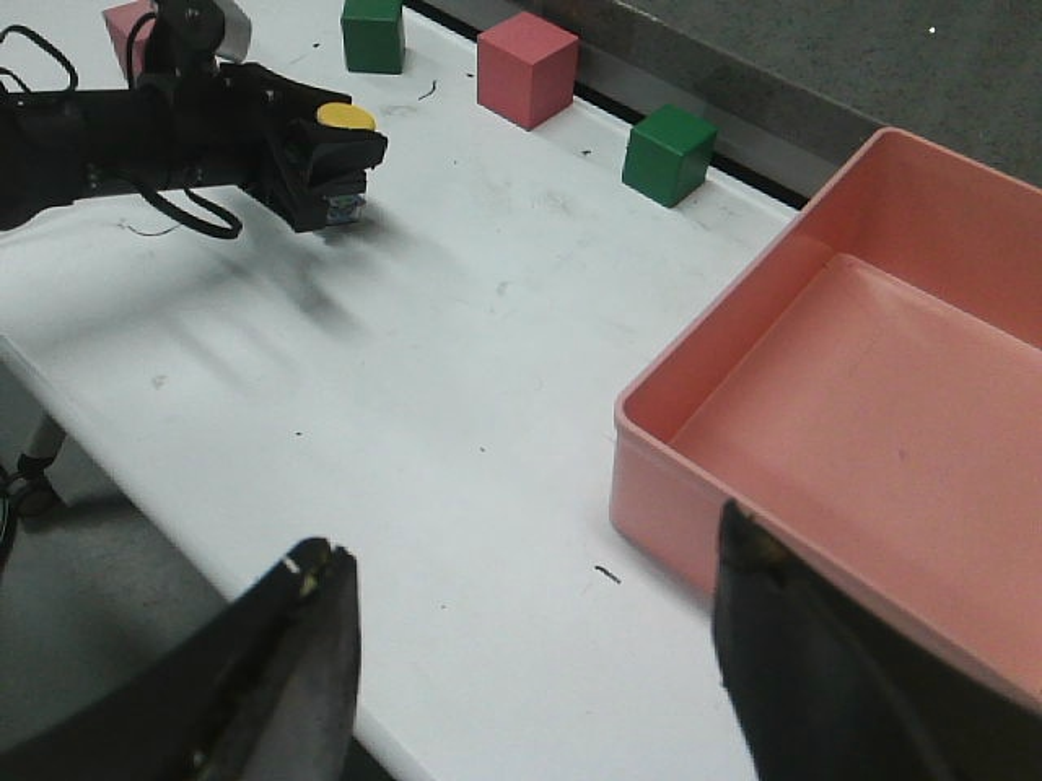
Suppose the image were accidentally flipped horizontally. Would the button at 334,114 then show up to the left or right of the green cube at 671,145? -> right
Splitting the picture with one vertical line so the button at 334,114 and the green cube at 671,145 land on different sides, which side gets the button at 334,114: left or right? -> left
